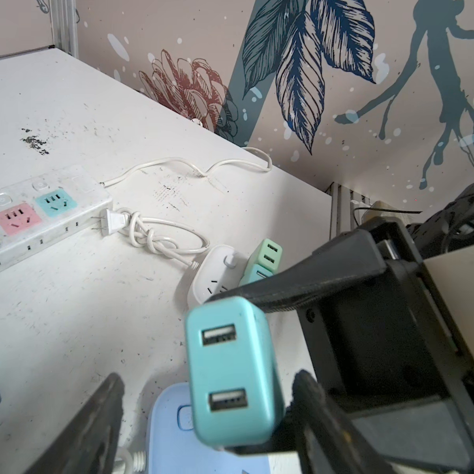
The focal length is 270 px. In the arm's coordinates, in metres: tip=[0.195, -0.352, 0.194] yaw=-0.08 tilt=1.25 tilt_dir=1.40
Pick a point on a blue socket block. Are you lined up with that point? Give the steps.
Blue socket block: at (236, 390)
Where the gripper would land if it went straight down: (204, 385)
Offset right in the image ≈ 0.007 m
Offset up in the image ≈ -0.004 m
Image right, in the arm's axes = (cos(yaw), sin(yaw)) = (cos(-0.08), sin(-0.08)) = (0.997, -0.080)
Image up, in the arm's axes = (-sin(yaw), cos(yaw)) = (0.080, 0.997)
Move = offset right × image right + offset up × image up = 0.007 × (0.997, -0.080) + (-0.004) × (0.080, 0.997) = (0.007, -0.005) m
Target = tip + move = (0.195, -0.352) + (0.007, -0.005) = (0.202, -0.357) m
Distance to move = √(0.007² + (-0.005)²) = 0.009 m
Lined up (within 0.02 m)? 0.009 < 0.02, so yes
